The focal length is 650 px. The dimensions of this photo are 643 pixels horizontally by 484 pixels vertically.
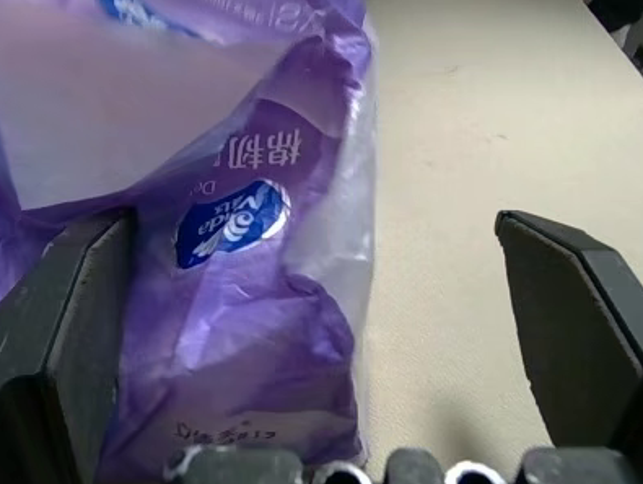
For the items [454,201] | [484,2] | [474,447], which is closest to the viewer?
[474,447]

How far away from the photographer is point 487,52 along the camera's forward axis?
23.9 centimetres

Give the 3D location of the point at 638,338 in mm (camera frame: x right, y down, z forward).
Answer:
(36, 11, 77)

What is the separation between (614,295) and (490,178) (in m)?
0.10

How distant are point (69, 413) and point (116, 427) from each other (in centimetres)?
2.3

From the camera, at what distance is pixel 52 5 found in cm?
10.2

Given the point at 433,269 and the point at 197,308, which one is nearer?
the point at 197,308

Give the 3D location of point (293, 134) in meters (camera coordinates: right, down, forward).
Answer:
(-0.005, -0.019, 0.112)

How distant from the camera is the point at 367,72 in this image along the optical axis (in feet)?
0.38

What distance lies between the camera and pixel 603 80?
0.23 m

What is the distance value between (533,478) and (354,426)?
3.9 cm

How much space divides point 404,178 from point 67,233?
0.363 feet

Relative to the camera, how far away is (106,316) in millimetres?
86

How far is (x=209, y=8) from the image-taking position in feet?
0.36

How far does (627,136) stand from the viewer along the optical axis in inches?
8.13

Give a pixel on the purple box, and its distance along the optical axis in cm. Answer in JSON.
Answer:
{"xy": [161, 131], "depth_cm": 10.5}

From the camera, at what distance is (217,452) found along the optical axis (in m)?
0.06

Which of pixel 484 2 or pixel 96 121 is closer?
pixel 96 121
